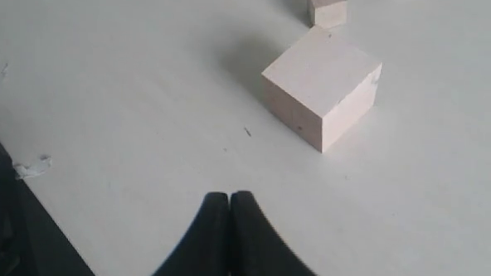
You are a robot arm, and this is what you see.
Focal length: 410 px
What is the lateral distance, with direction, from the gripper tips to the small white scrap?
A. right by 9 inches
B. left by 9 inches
B.

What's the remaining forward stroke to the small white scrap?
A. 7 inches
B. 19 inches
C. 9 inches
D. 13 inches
D.

